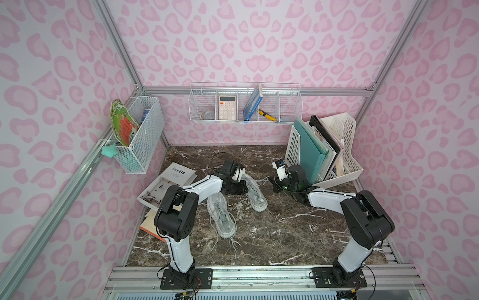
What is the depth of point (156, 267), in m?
0.788
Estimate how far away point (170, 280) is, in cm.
74.2
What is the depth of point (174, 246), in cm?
54.7
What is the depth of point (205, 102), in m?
1.002
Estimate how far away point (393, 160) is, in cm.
89.1
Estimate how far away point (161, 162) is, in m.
1.206
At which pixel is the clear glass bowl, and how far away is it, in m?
(208, 115), 0.946 m
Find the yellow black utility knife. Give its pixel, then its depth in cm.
(269, 116), 99.2 cm
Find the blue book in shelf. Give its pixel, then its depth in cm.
(255, 99), 89.3 cm
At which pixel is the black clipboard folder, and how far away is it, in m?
(314, 121), 0.910 m
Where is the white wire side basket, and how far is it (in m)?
(136, 158), 0.745 m
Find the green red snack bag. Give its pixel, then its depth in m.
(124, 125), 0.766 m
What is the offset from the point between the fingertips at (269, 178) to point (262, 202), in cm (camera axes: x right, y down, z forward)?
-3.7, 11.2, -3.1
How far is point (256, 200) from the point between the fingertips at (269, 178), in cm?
12.5
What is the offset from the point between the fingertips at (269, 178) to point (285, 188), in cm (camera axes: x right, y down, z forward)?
5.9, 3.3, -11.6
